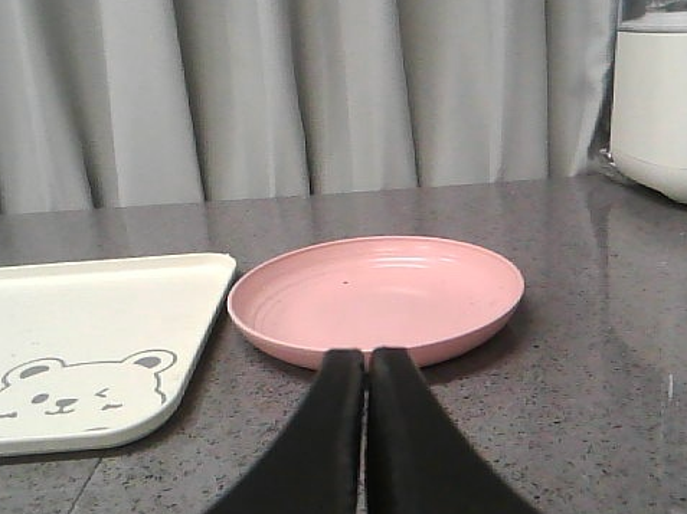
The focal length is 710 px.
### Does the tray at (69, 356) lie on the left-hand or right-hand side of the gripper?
left

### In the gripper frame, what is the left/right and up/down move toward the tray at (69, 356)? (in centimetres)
left 19.0 centimetres, then down 17.8 centimetres

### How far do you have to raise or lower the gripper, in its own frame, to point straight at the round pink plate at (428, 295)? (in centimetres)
down 16.4 centimetres

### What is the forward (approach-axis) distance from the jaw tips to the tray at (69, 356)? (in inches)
12.0 inches

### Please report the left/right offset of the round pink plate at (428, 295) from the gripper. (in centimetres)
right 4.8 centimetres

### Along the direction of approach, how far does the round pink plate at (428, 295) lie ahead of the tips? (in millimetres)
363 millimetres

